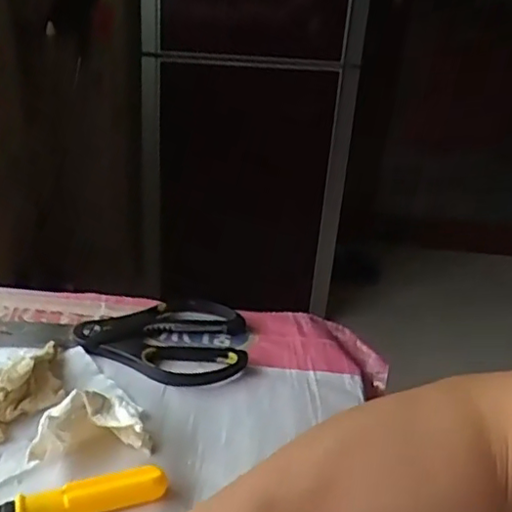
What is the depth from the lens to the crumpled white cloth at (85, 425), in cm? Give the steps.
Edges: (26, 453), (153, 443)
True span across the view ≈ 7.7 cm
Span in pixels = sqrt((153 - 26)^2 + (453 - 443)^2) = 127 px
Focal length ≈ 620 px
Depth = focal length * true span / span in pixels = 620 * 7.7 / 127 = 37.6 cm
